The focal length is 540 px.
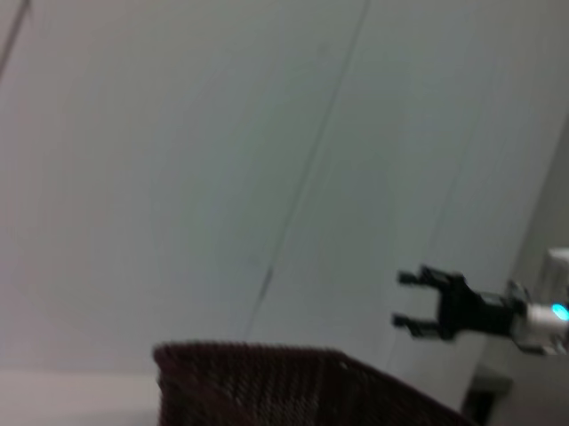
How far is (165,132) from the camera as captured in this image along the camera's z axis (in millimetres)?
573

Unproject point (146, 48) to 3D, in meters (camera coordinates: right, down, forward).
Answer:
(-0.130, -0.165, 0.537)

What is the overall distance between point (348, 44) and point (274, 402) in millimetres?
476

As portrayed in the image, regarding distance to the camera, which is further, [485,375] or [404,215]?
[485,375]

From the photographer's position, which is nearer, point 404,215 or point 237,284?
point 237,284

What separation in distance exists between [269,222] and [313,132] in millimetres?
135

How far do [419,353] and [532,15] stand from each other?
70.5cm

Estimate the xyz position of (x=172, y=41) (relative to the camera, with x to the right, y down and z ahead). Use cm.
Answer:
(-10.8, -17.8, 55.5)

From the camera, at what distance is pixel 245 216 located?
0.68 metres

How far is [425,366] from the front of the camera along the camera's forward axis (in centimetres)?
111.6

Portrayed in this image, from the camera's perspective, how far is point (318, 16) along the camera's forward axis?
0.69 meters

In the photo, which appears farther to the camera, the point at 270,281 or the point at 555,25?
the point at 555,25

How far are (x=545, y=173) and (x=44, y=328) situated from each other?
3.847 ft

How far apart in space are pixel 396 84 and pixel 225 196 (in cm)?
35.1

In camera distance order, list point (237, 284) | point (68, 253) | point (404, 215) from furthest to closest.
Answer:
point (404, 215), point (237, 284), point (68, 253)

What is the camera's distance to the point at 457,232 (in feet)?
3.51

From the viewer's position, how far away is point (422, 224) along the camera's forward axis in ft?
3.20

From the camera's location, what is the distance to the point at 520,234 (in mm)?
1283

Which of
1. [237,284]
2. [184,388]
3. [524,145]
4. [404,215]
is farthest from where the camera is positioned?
[524,145]

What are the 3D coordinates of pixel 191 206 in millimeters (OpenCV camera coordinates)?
(-99, -10, 617)

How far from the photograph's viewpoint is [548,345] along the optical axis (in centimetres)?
60.7

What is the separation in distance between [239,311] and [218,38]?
0.34m

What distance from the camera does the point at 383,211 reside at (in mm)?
881
